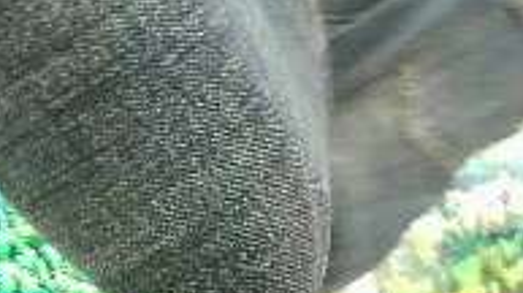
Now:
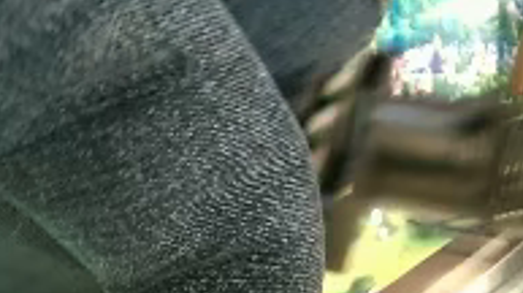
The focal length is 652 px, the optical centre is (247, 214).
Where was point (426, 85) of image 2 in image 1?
[498, 216]
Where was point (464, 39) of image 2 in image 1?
out of view
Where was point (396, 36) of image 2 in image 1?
[469, 175]
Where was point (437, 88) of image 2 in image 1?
[508, 218]
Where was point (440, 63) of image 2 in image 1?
[508, 197]
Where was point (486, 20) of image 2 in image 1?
out of view
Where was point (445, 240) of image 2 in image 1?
out of view
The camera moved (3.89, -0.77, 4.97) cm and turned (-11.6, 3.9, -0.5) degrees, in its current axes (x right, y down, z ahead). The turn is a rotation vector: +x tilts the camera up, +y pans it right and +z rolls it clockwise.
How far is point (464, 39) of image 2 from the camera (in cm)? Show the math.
Same point in image 1: out of view, so can't triangulate
Depth by eye ≈ 60.8 cm
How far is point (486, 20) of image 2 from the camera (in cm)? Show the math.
Same point in image 1: out of view, so can't triangulate
Depth by eye ≈ 62.8 cm
